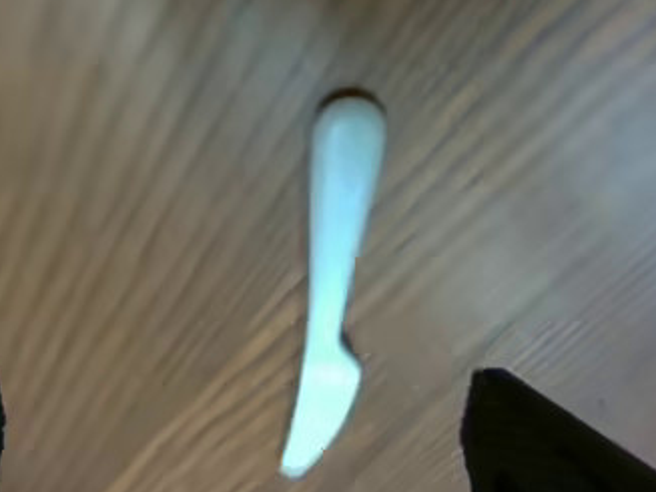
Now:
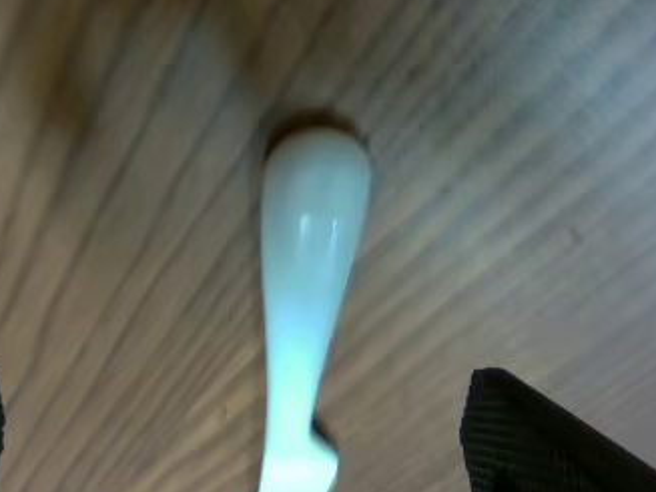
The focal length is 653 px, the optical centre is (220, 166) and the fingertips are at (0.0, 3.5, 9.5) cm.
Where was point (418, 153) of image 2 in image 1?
[419, 118]
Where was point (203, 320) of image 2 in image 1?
[265, 244]
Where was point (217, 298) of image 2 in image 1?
[277, 225]
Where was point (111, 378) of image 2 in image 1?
[190, 295]
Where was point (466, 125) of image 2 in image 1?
[453, 97]
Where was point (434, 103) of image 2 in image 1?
[430, 83]
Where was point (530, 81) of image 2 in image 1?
[495, 68]
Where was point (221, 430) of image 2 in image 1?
[272, 343]
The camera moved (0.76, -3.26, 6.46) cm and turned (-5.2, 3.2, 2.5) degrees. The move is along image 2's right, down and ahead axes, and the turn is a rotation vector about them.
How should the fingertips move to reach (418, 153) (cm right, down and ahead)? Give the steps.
Match in image 1: (419, 118)
Lens distortion: small
With the camera's turn undone = (419, 118) rotated by (5.2, -3.2, -2.5) degrees = (378, 51)
Disparity in y = 51 - 153 = -102 px
Pixels from centre = 51 - 166 = -115 px
Depth = (focal length * move down - pixels from centre * move ahead) / disparity = (653 * (-3.26) - (-115) * 6.46) / (-102) = (-2128.78 - (-742.9)) / (-102) = -1385.88 / (-102) = 13.6 cm
Right of the camera = (x - centre x) * depth / focal length = (418 - 220) * 13.6 / 653 = 4.1 cm
Down from the camera = (y - centre y) * depth / focal length = (153 - 166) * 13.6 / 653 = -0.3 cm
Offset = (right, down, depth) - fingertips = (4.1, -0.3, 13.6) - (0.0, 3.5, 9.5) = (4.1, -3.8, 4.1) cm
Would closing now pinch that exact spot? no
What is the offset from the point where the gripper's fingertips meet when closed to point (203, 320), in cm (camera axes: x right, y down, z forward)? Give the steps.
Match in image 1: (265, 244)
Lens distortion: small
With the camera's turn undone = (265, 244) rotated by (5.2, -3.2, -2.5) degrees = (230, 183)
Disparity in y = 183 - 320 = -137 px
Pixels from centre = 183 - 166 = 17 px
Depth = (focal length * move down - pixels from centre * move ahead) / disparity = (653 * (-3.26) - 17 * 6.46) / (-137) = (-2128.78 - 109.82) / (-137) = -2238.6 / (-137) = 16.3 cm
Right of the camera = (x - centre x) * depth / focal length = (203 - 220) * 16.3 / 653 = -0.4 cm
Down from the camera = (y - centre y) * depth / focal length = (320 - 166) * 16.3 / 653 = 3.8 cm
Offset = (right, down, depth) - fingertips = (-0.4, 3.8, 16.3) - (0.0, 3.5, 9.5) = (-0.4, 0.3, 6.8) cm
Would closing now pinch that exact spot? no
